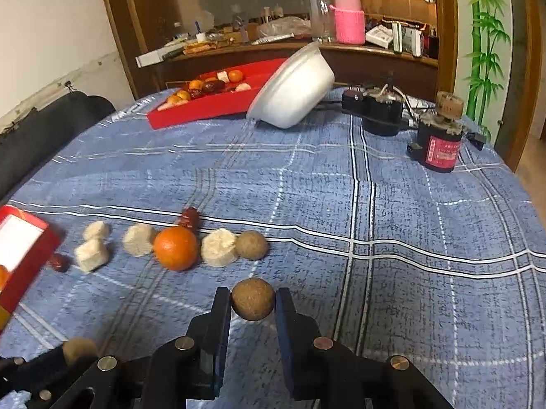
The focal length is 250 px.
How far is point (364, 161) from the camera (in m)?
0.251
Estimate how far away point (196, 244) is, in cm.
18.7
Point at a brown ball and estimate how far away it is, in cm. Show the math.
Position in the image: (252, 299)
Endpoints: (253, 277), (253, 321)
Size in the image = 321 - 277 = 44 px
Real size ≈ 2.0 cm
Distance from the camera = focal length · real size / size in the image = 250 · 2.0 / 44 = 11.4 cm
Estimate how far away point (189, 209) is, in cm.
21.7
